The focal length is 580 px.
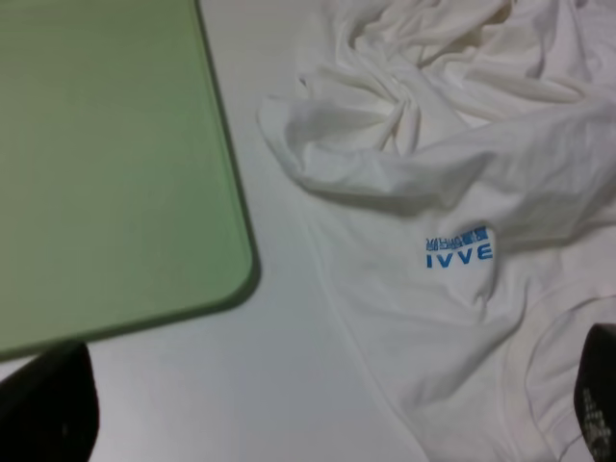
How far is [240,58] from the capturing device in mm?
543

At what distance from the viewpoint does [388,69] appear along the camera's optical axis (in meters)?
0.54

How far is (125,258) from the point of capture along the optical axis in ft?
1.43

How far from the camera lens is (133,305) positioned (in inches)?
16.43

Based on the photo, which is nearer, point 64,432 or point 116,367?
point 64,432

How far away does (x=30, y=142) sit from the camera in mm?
478

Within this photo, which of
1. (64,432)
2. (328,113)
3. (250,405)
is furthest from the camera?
(328,113)

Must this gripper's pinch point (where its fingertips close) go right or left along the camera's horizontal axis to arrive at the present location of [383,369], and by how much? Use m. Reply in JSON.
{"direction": "right", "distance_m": 0.046}

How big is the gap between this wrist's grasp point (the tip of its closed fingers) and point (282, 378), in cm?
28.9

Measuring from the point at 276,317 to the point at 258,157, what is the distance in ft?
0.47

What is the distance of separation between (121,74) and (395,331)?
0.32 m

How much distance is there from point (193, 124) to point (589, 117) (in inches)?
12.33

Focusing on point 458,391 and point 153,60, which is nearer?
point 458,391

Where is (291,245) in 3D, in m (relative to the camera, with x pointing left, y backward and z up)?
(0.017, -0.452, -0.009)

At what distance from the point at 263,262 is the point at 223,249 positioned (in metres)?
0.03

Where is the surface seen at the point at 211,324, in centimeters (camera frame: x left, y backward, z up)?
(7.3, -41.9, -6.5)

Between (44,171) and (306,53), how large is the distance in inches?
9.96

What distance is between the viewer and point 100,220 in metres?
0.45

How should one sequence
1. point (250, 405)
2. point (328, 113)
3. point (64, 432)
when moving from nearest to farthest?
point (64, 432), point (250, 405), point (328, 113)

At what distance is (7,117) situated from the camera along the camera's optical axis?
0.49m

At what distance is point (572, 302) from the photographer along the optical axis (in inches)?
17.30

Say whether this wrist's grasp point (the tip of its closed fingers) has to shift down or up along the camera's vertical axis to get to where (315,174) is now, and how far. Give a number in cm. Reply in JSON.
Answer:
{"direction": "up", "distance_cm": 7.6}

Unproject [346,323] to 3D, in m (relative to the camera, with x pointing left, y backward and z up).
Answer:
(-0.024, -0.424, -0.065)

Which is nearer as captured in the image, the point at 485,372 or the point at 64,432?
the point at 64,432

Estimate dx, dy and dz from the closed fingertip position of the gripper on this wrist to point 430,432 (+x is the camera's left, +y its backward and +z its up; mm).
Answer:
(-75, -266, -101)

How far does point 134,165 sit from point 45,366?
386 mm

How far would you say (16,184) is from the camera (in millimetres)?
459
